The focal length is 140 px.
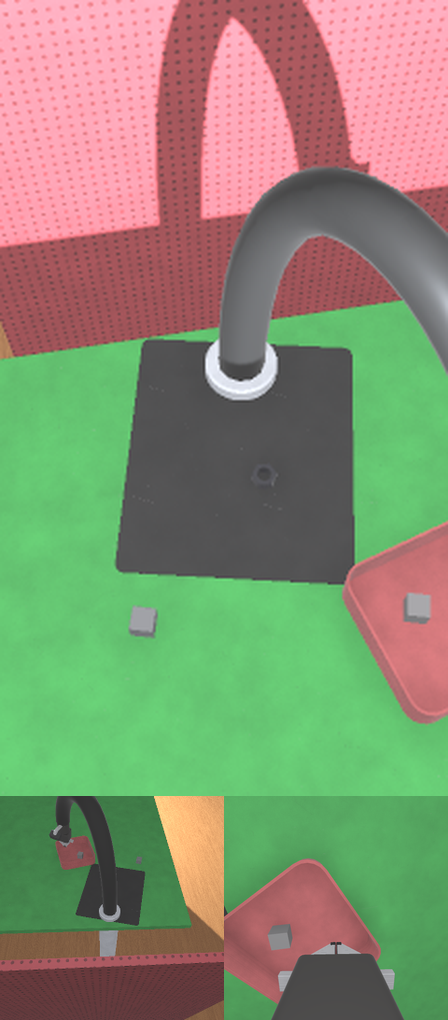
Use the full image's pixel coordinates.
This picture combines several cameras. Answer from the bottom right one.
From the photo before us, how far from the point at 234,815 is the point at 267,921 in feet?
0.43

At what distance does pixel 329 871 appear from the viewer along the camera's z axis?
18.9 cm

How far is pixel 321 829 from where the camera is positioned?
0.558ft

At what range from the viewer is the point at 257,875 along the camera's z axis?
0.582 ft

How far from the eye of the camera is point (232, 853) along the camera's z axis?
164 mm

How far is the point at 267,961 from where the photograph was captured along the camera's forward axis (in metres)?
0.22

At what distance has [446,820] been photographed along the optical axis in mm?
189

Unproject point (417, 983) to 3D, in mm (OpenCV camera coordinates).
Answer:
(180, 167, 306)

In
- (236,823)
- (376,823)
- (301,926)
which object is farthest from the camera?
(301,926)

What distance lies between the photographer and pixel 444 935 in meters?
0.27

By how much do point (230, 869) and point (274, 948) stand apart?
0.12 metres

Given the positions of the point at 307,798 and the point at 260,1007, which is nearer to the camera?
the point at 307,798

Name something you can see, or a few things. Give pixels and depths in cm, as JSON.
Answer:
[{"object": "block", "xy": [280, 937], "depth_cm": 18.2}, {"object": "tray", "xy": [306, 918], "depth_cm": 20.5}]

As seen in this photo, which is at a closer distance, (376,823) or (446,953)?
(376,823)

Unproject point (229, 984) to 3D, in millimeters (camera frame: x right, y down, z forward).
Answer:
(-176, 126, 230)

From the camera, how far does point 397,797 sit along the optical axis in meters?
0.17

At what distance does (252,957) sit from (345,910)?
15.8cm

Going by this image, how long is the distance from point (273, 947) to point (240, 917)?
0.06 meters
